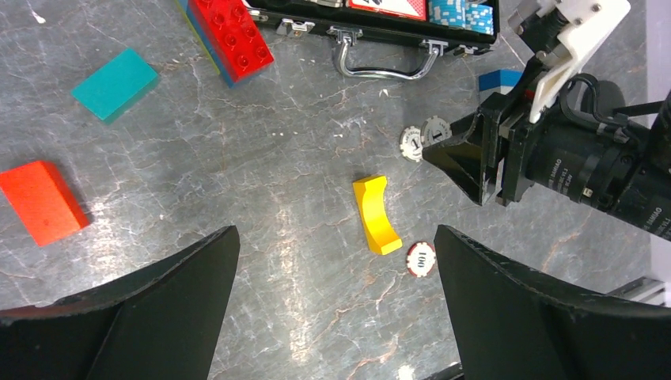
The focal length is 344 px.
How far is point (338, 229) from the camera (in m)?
0.344
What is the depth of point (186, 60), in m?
0.276
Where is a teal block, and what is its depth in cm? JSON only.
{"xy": [115, 83], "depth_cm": 23.4}
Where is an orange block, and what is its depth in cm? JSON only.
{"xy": [42, 202], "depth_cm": 21.8}
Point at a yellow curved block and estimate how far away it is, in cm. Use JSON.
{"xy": [378, 215], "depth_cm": 35.3}
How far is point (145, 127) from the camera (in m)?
0.265
